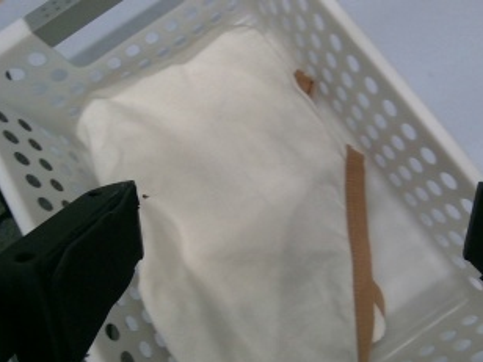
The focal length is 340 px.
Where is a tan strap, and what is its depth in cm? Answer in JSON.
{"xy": [358, 242], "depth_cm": 18.5}
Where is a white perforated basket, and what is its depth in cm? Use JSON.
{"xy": [406, 148], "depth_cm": 16.6}
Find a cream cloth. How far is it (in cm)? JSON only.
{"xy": [228, 228], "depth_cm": 19.5}
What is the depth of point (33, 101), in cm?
19.7
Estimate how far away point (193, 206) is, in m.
0.20
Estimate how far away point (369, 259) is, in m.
0.18
